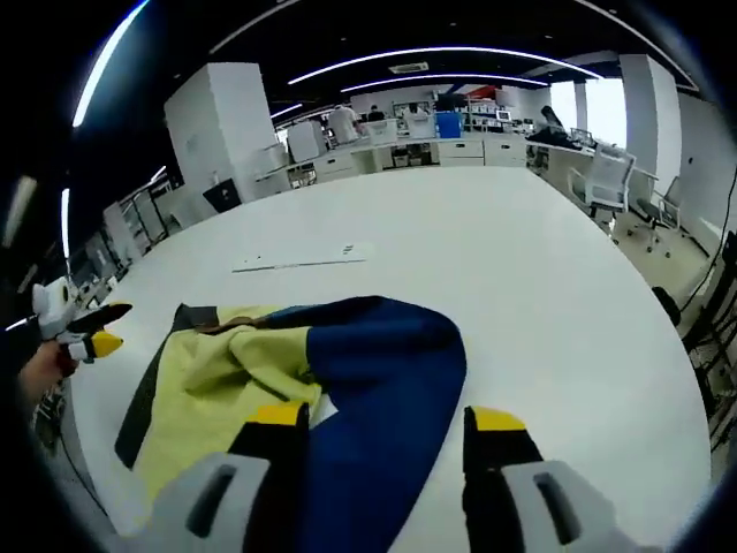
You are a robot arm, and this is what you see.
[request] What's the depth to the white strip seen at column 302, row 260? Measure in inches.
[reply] 15.3 inches
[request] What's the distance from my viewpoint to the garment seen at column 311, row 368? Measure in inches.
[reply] 7.4 inches
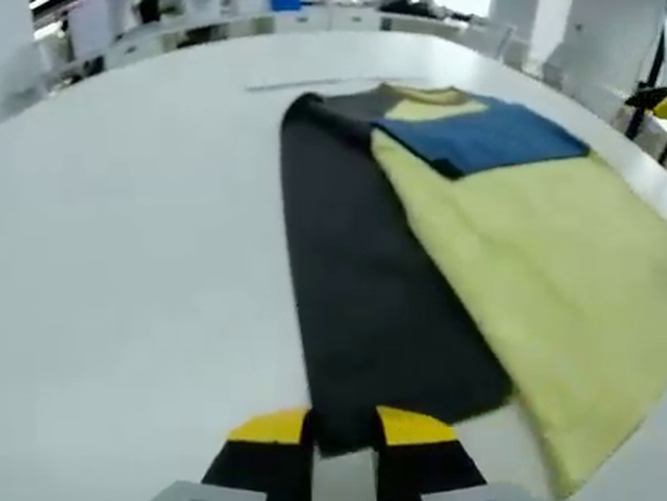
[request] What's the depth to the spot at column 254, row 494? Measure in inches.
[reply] 2.4 inches
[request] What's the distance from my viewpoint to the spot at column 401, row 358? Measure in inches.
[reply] 5.4 inches
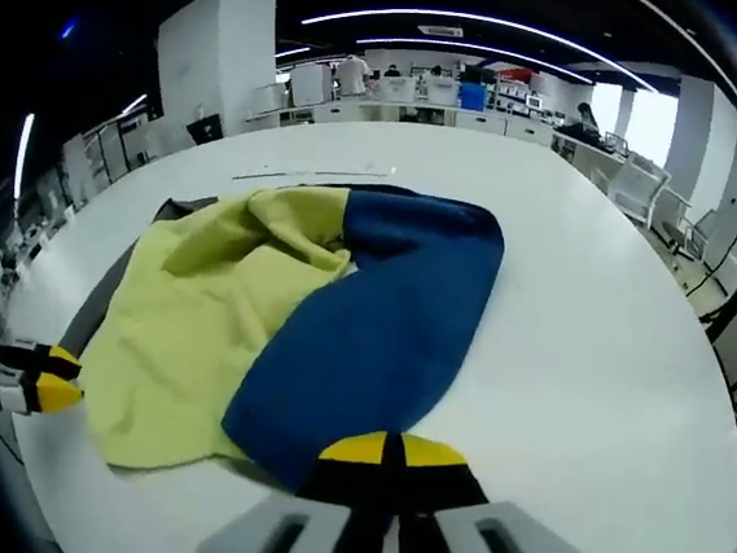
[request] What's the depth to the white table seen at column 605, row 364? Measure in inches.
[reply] 4.7 inches
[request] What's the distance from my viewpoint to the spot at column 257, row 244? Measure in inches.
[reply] 8.5 inches
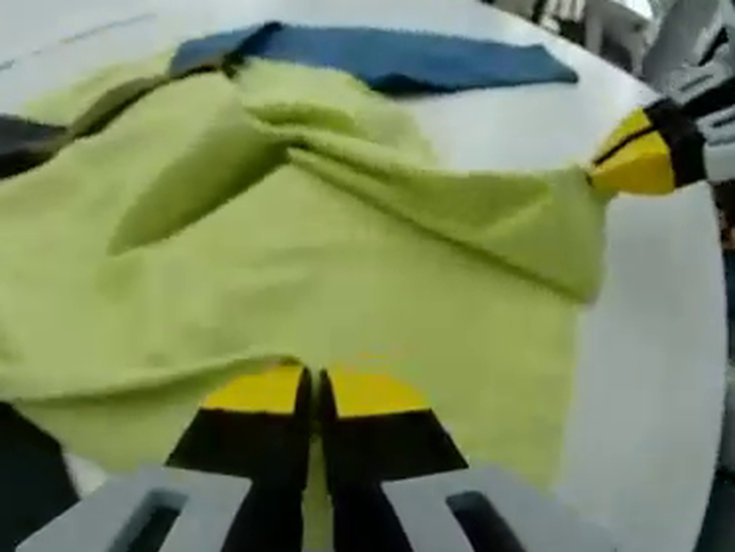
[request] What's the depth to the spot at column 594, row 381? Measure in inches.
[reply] 6.7 inches
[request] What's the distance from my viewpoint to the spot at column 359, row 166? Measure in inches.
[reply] 8.2 inches
